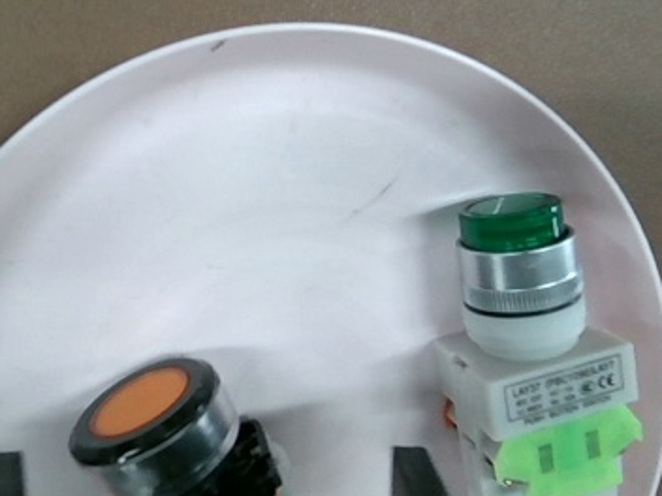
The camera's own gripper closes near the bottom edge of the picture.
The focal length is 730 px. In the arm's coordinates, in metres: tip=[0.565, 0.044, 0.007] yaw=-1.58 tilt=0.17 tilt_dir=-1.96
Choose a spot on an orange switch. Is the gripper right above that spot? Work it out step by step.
Orange switch: at (185, 470)
Where the gripper would land: (210, 475)
Offset right in the image ≈ -0.007 m
Offset up in the image ≈ 0.010 m
Image right, in the arm's axes = (cos(yaw), sin(yaw)) = (cos(-1.58), sin(-1.58)) = (-0.009, -1.000)
Image up, in the arm's axes = (-sin(yaw), cos(yaw)) = (1.000, -0.009)
Move = offset right * image right + offset up * image up = -0.007 * (-0.009, -1.000) + 0.010 * (1.000, -0.009) = (0.010, 0.007) m
Target = tip + move = (0.565, 0.044) + (0.010, 0.007) = (0.575, 0.051) m
Length of the move = sqrt(0.010^2 + 0.007^2) = 0.012 m
Lined up (within 0.02 m)? 0.012 < 0.02, so yes
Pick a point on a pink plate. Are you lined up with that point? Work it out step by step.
Pink plate: at (215, 173)
Where the gripper would land: (210, 475)
Offset right in the image ≈ 0.003 m
Offset up in the image ≈ 0.067 m
Image right, in the arm's axes = (cos(yaw), sin(yaw)) = (cos(-1.58), sin(-1.58)) = (-0.009, -1.000)
Image up, in the arm's axes = (-sin(yaw), cos(yaw)) = (1.000, -0.009)
Move = offset right * image right + offset up * image up = 0.003 * (-0.009, -1.000) + 0.067 * (1.000, -0.009) = (0.067, -0.004) m
Target = tip + move = (0.565, 0.044) + (0.067, -0.004) = (0.632, 0.040) m
Length of the move = sqrt(0.067^2 + (-0.004)^2) = 0.067 m
Lined up (within 0.02 m)? 0.067 >= 0.02, so no
